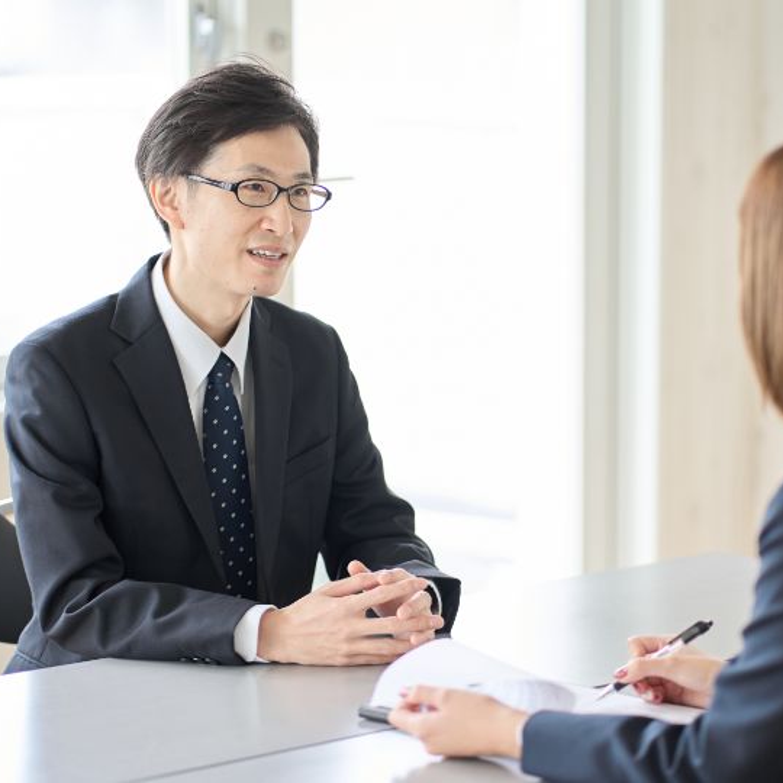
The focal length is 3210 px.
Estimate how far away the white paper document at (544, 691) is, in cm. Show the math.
Edge pixels: (360, 708), (694, 710)
Real size: about 30.0 cm
Apparent size = sqrt((694 - 360)^2 + (710 - 708)^2) = 334 px
Depth = focal length * real size / apparent size = 3210 * 30.0 / 334 = 288.3 cm
